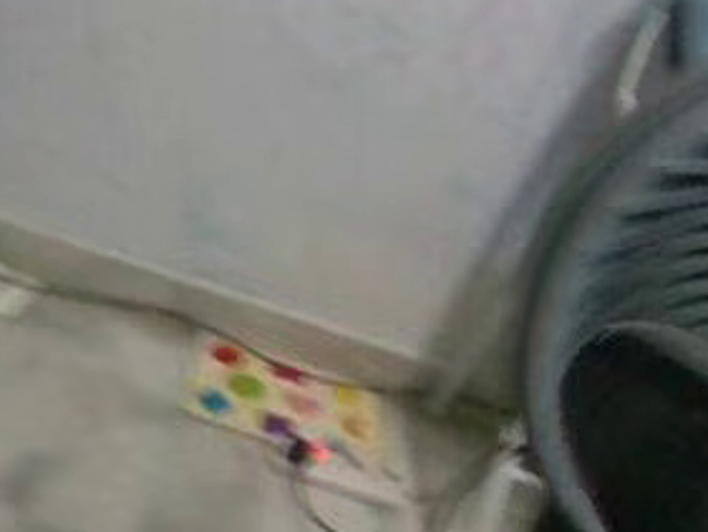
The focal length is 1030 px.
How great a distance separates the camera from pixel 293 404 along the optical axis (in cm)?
143.1

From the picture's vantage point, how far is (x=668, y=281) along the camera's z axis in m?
0.453

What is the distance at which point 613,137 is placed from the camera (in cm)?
45.9

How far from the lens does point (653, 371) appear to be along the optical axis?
0.097m

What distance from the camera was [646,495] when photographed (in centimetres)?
9.7

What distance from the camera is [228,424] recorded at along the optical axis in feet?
4.406
